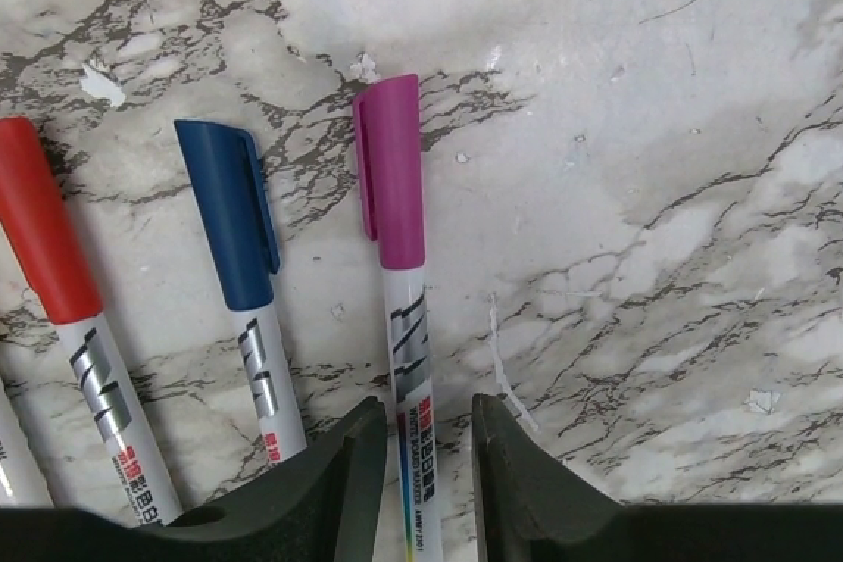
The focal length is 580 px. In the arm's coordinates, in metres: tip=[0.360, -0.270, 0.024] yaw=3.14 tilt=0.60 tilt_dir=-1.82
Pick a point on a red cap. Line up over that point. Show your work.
Red cap: pixel (24, 191)
Where the gripper would land: (427, 407)
Error right in the picture ≈ -0.082 m
Error up in the picture ≈ 0.056 m
Picture right, in the arm's axes = (cos(yaw), sin(yaw)) = (cos(3.14), sin(3.14)) = (-1.000, 0.002)
Picture up, in the arm's axes = (-sin(yaw), cos(yaw)) = (-0.002, -1.000)
Move = error right × picture right + error up × picture up = -0.082 × (-1.000, 0.002) + 0.056 × (-0.002, -1.000) = (0.082, -0.056) m
Goal = tip + move = (0.360, -0.270) + (0.082, -0.056) = (0.442, -0.326) m
Length of the move = √(0.082² + (-0.056)²) = 0.099 m
Lined up already (within 0.02 m)? 0.099 ≥ 0.02, so no
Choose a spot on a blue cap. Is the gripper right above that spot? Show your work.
Blue cap: pixel (219, 152)
Where the gripper would land: (427, 407)
Error right in the picture ≈ -0.043 m
Error up in the picture ≈ 0.064 m
Picture right, in the arm's axes = (cos(yaw), sin(yaw)) = (cos(3.14), sin(3.14)) = (-1.000, 0.002)
Picture up, in the arm's axes = (-sin(yaw), cos(yaw)) = (-0.002, -1.000)
Move = error right × picture right + error up × picture up = -0.043 × (-1.000, 0.002) + 0.064 × (-0.002, -1.000) = (0.043, -0.064) m
Goal = tip + move = (0.360, -0.270) + (0.043, -0.064) = (0.403, -0.334) m
Length of the move = √(0.043² + (-0.064)²) = 0.077 m
Lined up (within 0.02 m)? 0.077 ≥ 0.02, so no
